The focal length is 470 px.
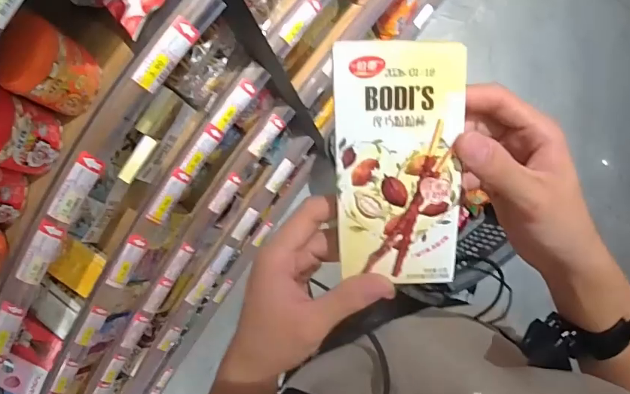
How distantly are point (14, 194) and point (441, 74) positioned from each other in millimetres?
527

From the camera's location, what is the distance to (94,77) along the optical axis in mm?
498

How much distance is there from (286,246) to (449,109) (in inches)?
5.19

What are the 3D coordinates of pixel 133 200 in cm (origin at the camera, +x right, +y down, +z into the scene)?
(-31.4, 0.7, 75.9)

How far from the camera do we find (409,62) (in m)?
0.233

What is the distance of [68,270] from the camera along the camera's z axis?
714 mm

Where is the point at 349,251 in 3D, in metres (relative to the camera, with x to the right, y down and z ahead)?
(0.021, 0.033, 0.282)

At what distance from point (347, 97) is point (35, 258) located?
0.491 metres

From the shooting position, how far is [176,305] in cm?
123.8

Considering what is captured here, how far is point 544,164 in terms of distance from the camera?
262 millimetres

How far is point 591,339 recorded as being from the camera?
309 mm

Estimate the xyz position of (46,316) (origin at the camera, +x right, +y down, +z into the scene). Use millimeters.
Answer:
(-493, 217, 723)

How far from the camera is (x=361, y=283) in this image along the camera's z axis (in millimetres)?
277

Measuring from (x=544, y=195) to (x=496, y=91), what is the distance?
0.232 ft

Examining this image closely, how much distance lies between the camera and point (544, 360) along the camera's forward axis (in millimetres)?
324

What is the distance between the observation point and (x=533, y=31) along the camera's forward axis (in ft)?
5.104
